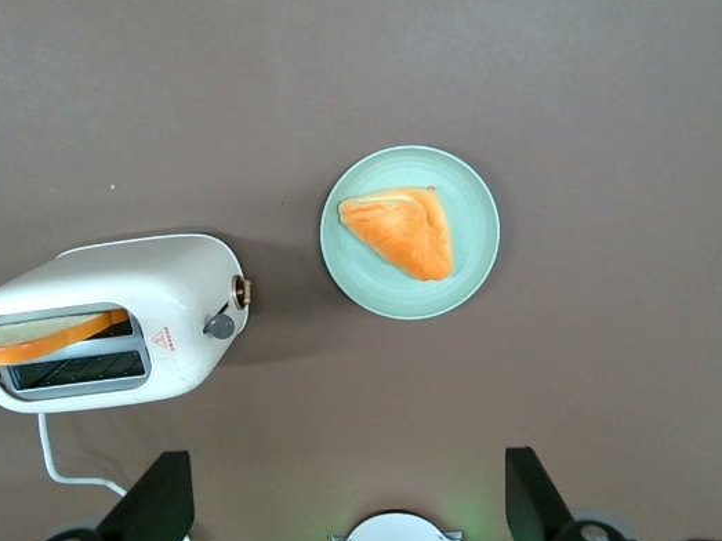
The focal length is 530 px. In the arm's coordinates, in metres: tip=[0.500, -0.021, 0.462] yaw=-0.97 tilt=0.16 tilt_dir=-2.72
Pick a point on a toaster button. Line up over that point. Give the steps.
Toaster button: pixel (218, 325)
Spot straight below the gripper: (390, 195)
Gap right in the picture ≈ -0.159 m
Gap up in the picture ≈ -0.098 m
Picture right, in the arm's axes = (cos(yaw), sin(yaw)) = (cos(-0.97), sin(-0.97)) = (0.565, -0.825)
Picture up, in the arm's axes = (-sin(yaw), cos(yaw)) = (0.825, 0.565)
Move = gap right × picture right + gap up × picture up = -0.159 × (0.565, -0.825) + (-0.098) × (0.825, 0.565) = (-0.171, 0.076) m
Goal = tip + move = (0.500, -0.021) + (-0.171, 0.076) = (0.329, 0.055) m
Length of the move = √((-0.171)² + 0.076²) = 0.187 m
Lined up already (within 0.02 m)? 0.187 ≥ 0.02, so no
